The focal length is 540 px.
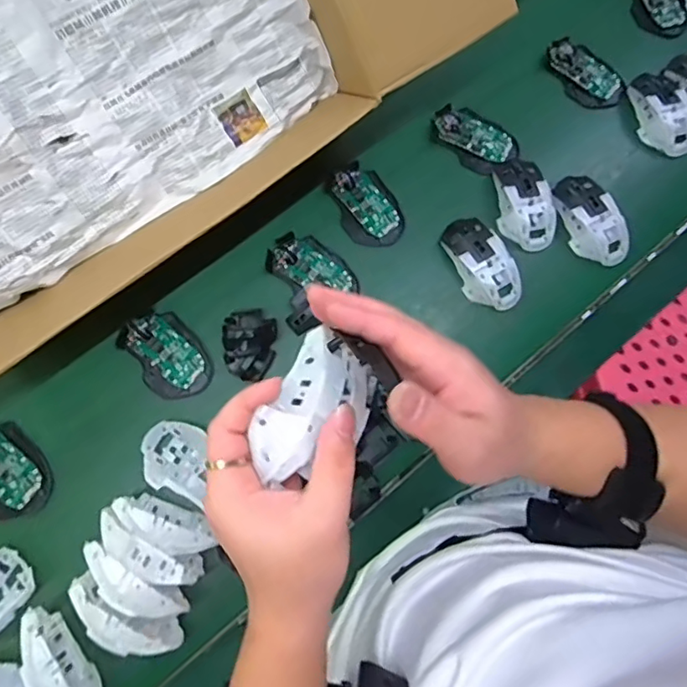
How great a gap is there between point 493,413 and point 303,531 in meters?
0.123

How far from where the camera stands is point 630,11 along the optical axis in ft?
2.317

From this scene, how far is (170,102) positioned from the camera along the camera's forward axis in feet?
1.710

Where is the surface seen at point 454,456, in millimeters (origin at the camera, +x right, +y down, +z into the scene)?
(61, 59, 321)

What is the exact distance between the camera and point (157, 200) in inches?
22.13

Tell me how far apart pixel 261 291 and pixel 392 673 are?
530 millimetres

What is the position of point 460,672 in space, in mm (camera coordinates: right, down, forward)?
(59, 164, 315)

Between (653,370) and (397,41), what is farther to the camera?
(653,370)

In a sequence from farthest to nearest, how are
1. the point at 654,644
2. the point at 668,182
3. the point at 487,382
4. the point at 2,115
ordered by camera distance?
the point at 668,182
the point at 2,115
the point at 487,382
the point at 654,644

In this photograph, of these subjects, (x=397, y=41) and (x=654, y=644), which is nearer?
(x=654, y=644)

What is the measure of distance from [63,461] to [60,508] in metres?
0.047

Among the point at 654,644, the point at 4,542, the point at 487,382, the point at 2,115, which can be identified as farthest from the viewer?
the point at 4,542

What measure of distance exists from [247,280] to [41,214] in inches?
12.43

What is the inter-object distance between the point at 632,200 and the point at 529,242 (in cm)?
15.0

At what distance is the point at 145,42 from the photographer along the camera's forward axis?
489 mm

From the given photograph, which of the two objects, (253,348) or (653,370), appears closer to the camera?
(253,348)

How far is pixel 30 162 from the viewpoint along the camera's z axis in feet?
1.585

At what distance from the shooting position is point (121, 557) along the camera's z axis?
540 millimetres

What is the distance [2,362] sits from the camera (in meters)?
0.496

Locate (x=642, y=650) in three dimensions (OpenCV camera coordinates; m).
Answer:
(0.134, 0.134, 0.279)

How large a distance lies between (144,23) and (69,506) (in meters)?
0.507

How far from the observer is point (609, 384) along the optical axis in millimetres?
903

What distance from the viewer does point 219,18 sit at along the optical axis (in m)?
0.504
